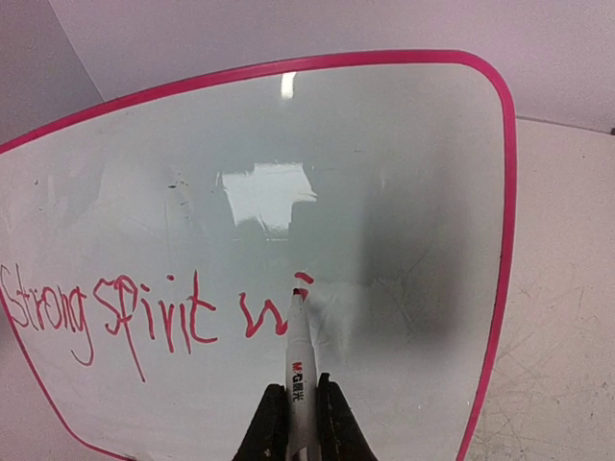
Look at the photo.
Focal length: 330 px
Want to know: the whiteboard @ (167, 213) or the white marker @ (304, 447), nearer the gripper tips?
Answer:
the white marker
